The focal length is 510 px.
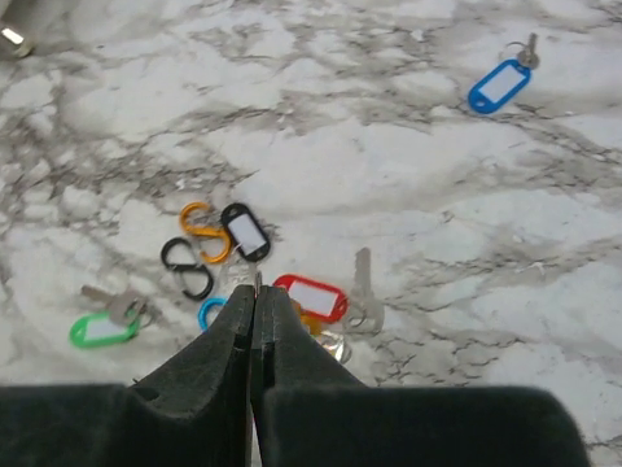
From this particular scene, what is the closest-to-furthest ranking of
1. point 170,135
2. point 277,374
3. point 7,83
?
point 277,374 < point 170,135 < point 7,83

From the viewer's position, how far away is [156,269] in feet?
1.108

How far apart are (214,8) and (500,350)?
358 millimetres

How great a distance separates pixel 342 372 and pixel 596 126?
0.990 ft

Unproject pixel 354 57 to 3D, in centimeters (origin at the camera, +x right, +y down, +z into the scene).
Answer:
(3.2, -13.1, 38.2)

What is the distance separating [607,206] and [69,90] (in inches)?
16.47

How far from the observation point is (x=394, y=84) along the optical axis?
363 millimetres

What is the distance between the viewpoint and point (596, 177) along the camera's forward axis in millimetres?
305

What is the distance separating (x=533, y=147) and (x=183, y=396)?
0.304 meters

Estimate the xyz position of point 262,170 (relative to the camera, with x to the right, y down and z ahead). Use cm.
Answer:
(-3.4, -4.4, 35.5)

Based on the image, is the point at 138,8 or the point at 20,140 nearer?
the point at 20,140

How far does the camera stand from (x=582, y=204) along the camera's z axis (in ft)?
0.982

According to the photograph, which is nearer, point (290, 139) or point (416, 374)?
point (416, 374)

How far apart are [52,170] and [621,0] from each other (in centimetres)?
43.4

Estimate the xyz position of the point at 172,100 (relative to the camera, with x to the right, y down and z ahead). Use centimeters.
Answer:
(-11.1, -10.6, 40.2)

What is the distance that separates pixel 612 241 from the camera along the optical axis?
0.287 m

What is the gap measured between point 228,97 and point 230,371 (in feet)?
1.099

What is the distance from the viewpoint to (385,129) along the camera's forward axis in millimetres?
349

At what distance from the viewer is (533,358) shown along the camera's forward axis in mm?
269

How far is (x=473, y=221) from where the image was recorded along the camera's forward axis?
12.13 inches

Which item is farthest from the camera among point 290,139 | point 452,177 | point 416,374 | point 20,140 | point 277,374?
point 20,140

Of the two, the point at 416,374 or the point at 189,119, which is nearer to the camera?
the point at 416,374

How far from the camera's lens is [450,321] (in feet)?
0.937
